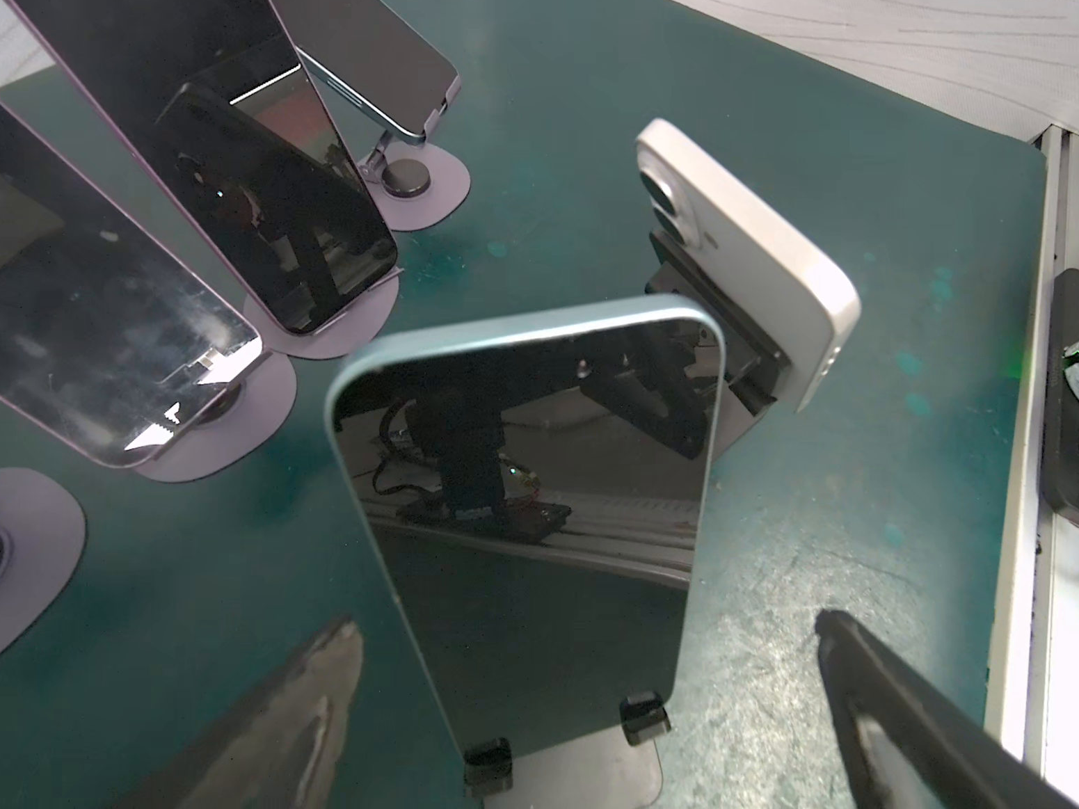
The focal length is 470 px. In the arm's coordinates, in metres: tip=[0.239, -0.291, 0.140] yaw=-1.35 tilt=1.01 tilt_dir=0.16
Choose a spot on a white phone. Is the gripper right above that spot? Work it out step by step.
White phone: pixel (784, 282)
Spot straight below the gripper: (569, 655)
Error right in the picture: about 0.044 m
Error up in the picture: about 0.067 m
Picture right, in the arm's axes = (cos(yaw), sin(yaw)) = (cos(-1.35), sin(-1.35)) = (0.219, -0.976)
Picture up, in the arm's axes = (-sin(yaw), cos(yaw)) = (0.976, 0.219)
Move = error right * picture right + error up * picture up = 0.044 * (0.219, -0.976) + 0.067 * (0.976, 0.219) = (0.075, -0.028) m
Target = tip + move = (0.239, -0.291) + (0.075, -0.028) = (0.314, -0.319) m
Distance to move = sqrt(0.075^2 + (-0.028)^2) = 0.080 m
Lined up (within 0.02 m)? 0.080 >= 0.02, so no
